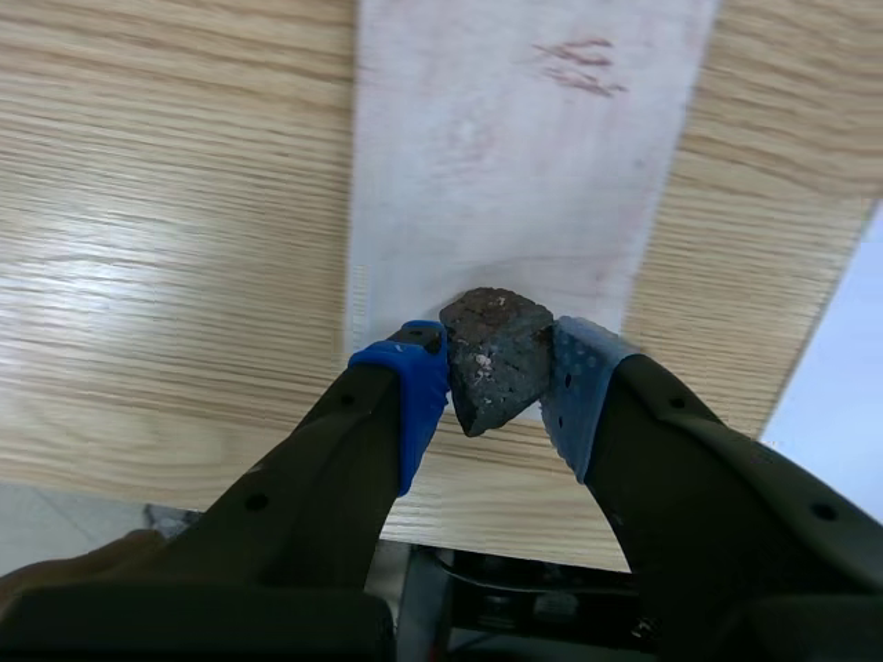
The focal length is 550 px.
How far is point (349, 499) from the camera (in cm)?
9.1
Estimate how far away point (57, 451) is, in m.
0.15
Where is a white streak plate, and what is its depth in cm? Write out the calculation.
Location: (524, 181)
Opposite edges: (353, 175), (667, 175)
Apparent span = 667 - 353 = 314 px
Physical span ≈ 6.0 cm
Distance from the camera = focal length * physical span / apparent span = 550 * 6.0 / 314 = 10.5 cm
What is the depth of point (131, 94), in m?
0.11
